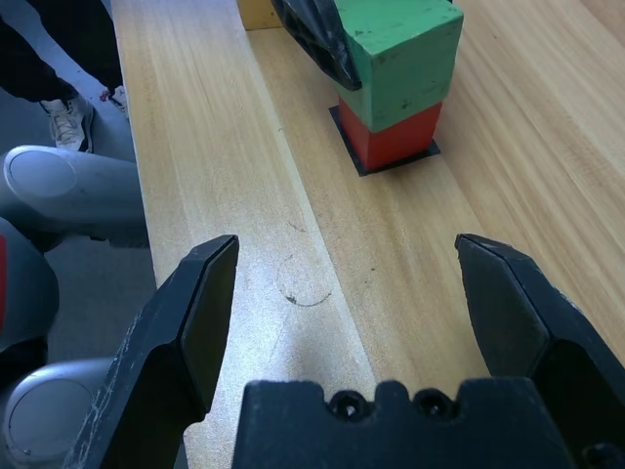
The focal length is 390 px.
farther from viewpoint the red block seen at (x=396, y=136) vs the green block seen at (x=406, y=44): red block
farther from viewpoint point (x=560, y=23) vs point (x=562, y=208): point (x=560, y=23)
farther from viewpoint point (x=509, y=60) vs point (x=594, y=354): point (x=509, y=60)
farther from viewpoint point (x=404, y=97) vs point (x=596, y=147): point (x=596, y=147)
